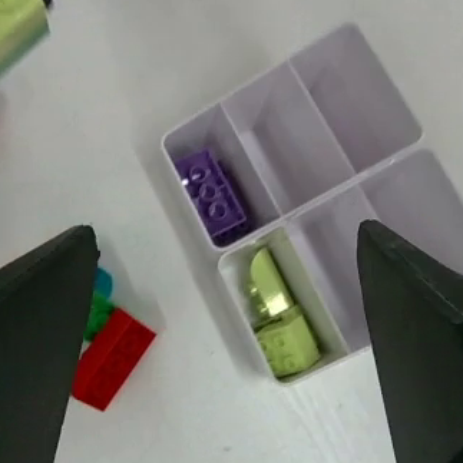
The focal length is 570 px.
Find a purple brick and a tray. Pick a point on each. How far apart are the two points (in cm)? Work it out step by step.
Purple brick: at (211, 197), depth ≈ 42.6 cm
Tray: at (357, 204), depth ≈ 37.1 cm
Difference across the image ≈ 9.9 cm
Depth difference = 42.6 - 37.1 = 5.5 cm
Distance = sqrt(difference across the image^2 + depth difference^2) = sqrt(9.9^2 + 5.5^2) = 11.3 cm
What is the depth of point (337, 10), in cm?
53.5
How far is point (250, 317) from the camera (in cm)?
41.3
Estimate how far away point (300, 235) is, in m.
0.458
